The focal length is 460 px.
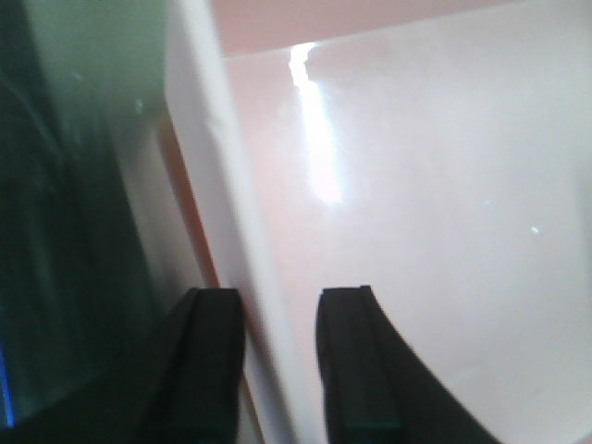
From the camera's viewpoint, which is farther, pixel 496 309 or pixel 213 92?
pixel 496 309

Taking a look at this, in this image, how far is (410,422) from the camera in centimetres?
6.6

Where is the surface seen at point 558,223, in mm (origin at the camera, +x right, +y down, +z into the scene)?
(147, 12, 249)

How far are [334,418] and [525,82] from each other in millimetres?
241

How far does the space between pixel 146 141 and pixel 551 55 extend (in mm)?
229

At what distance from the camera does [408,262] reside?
0.219 meters

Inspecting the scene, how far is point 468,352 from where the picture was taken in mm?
223

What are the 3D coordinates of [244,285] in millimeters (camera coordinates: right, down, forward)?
(-9, 19, 102)

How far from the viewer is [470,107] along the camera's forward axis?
0.790ft

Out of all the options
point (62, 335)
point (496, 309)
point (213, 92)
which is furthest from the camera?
point (496, 309)

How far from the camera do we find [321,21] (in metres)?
0.207

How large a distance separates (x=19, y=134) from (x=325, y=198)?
0.140 metres

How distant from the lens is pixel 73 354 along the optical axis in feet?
0.624

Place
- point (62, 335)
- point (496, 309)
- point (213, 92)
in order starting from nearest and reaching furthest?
point (213, 92)
point (62, 335)
point (496, 309)

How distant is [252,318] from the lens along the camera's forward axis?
0.100m

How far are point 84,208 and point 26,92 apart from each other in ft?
0.193

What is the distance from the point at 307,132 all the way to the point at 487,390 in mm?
153

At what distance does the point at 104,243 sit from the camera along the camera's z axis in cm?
20.7

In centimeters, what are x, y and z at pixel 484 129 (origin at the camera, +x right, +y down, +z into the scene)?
(10.4, -3.8, 24.2)

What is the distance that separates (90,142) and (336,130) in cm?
11.7

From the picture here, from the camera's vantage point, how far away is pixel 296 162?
8.32 inches

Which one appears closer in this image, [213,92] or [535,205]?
[213,92]

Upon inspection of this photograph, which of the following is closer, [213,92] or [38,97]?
[213,92]
